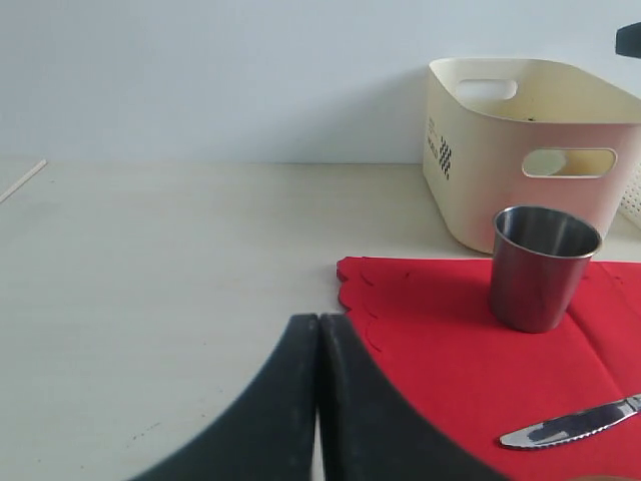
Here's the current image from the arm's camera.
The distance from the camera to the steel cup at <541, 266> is 34.5 cm.
